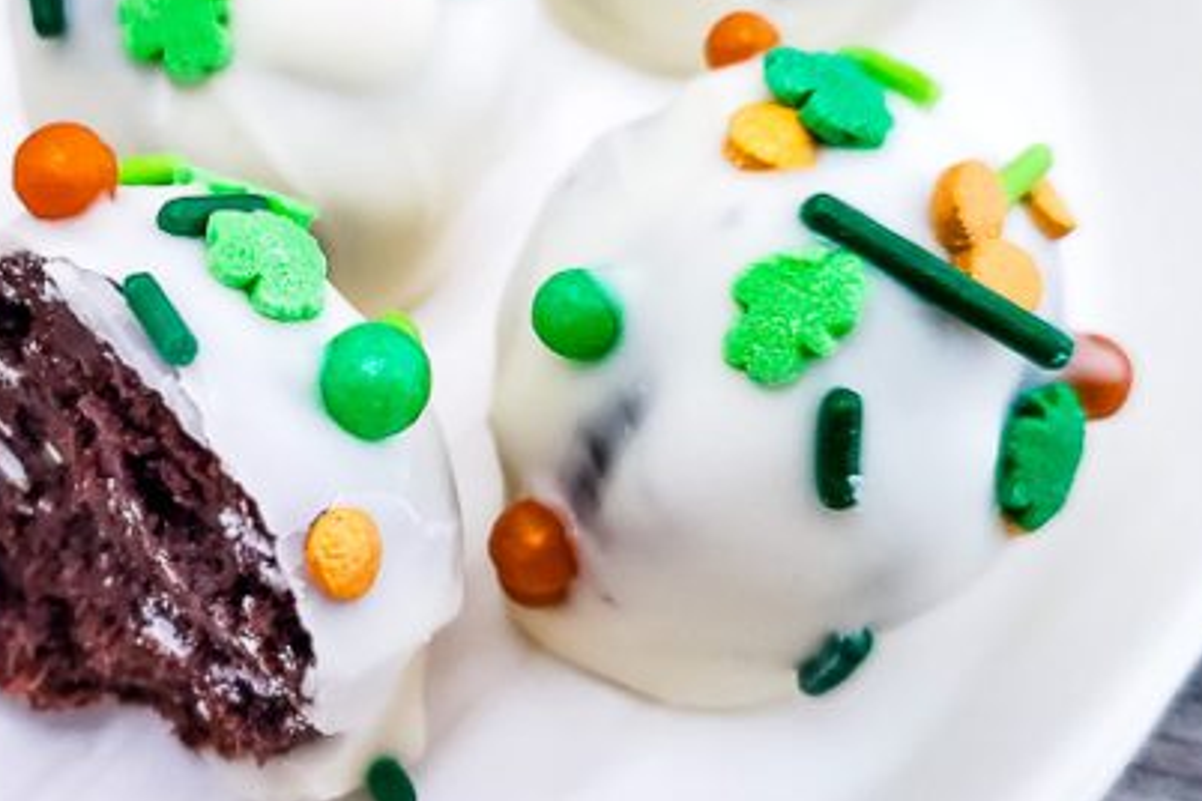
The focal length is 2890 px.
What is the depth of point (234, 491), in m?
0.14
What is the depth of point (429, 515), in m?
0.14
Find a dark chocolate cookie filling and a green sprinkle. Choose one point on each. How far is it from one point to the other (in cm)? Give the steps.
Dark chocolate cookie filling: pixel (97, 533), depth ~ 15.0 cm
Green sprinkle: pixel (940, 282), depth ~ 14.1 cm
Offset across the image ~ 4.4 cm
Depth offset = 15.0 - 14.1 = 0.9 cm
Straight-line distance = sqrt(offset across the image**2 + depth offset**2) = sqrt(4.4**2 + 0.9**2) = 4.5 cm
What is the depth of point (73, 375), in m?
0.15
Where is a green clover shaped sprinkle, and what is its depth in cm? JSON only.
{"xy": [1042, 455], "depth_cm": 14.3}
